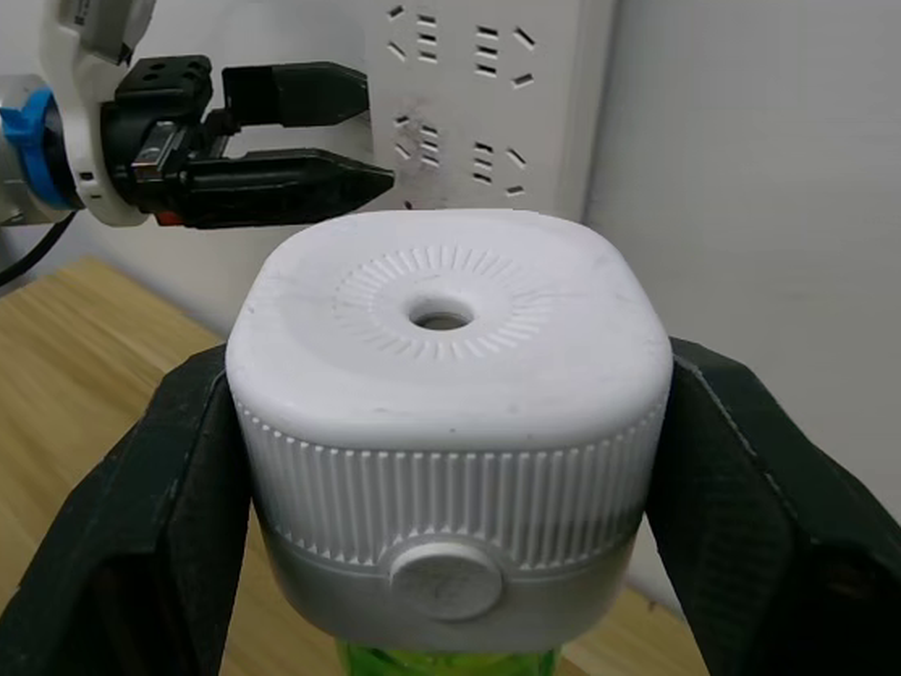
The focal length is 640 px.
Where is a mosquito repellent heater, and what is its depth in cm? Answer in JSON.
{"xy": [448, 426], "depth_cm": 6.5}
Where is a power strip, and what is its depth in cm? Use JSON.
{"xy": [495, 46], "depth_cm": 20.9}
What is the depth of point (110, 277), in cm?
60.0
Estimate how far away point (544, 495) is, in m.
0.068
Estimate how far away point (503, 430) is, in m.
0.065
